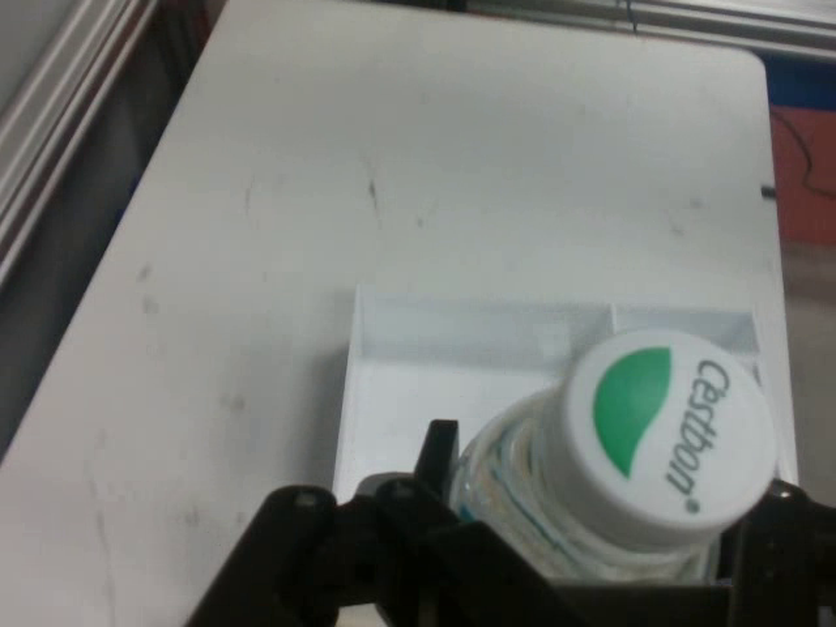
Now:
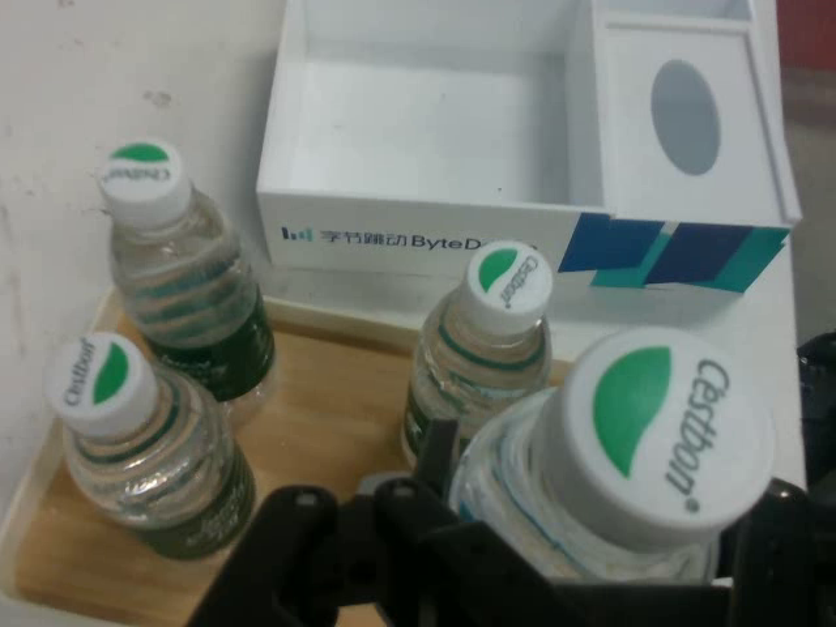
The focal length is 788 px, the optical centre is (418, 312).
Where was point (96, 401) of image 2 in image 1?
out of view
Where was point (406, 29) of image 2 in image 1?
[450, 333]
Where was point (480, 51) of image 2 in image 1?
[514, 350]
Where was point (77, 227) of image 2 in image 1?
[163, 537]
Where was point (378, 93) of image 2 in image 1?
[425, 393]
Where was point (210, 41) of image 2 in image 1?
[279, 342]
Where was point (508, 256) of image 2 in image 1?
out of view
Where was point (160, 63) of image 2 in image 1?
[235, 366]
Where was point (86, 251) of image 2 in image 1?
[171, 561]
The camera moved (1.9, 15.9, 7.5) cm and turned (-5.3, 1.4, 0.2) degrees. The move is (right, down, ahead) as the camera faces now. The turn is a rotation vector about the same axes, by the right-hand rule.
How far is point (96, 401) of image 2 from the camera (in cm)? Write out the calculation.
In image 1: out of view, so can't triangulate
Depth ≈ 25.0 cm
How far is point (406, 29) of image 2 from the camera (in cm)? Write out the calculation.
In image 1: (450, 333)
Lens distortion: small
Corrected for the turn = (450, 333) rotated by (5.3, -1.4, -0.2) degrees = (431, 260)
Shift in y = 260 − 29 = 231 px
Pixels from centre = 260 − 312 = -52 px
Depth = (focal length × move down − pixels from centre × move ahead) / shift = (788 × 15.9 − (-52) × 7.5) / 231 = (12529.2 − (-390)) / 231 = 12919.2 / 231 = 55.9 cm
